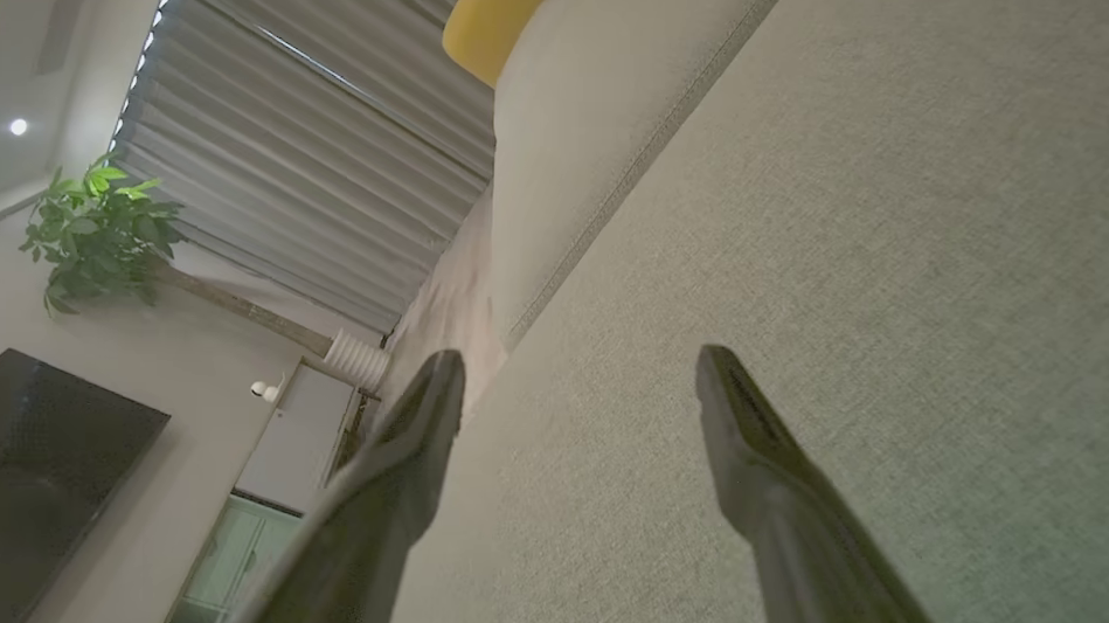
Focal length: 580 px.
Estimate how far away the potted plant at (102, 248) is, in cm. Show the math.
Real size ≈ 74.0 cm
Opposite edges: (94, 161), (108, 301)
Size in pixels = √((108 - 94)² + (301 - 161)²) = 141 px
Distance = focal length × real size / size in pixels = 580 × 74.0 / 141 = 304.4 cm
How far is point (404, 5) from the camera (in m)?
3.299
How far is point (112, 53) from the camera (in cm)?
312.2
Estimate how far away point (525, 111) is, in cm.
121.8
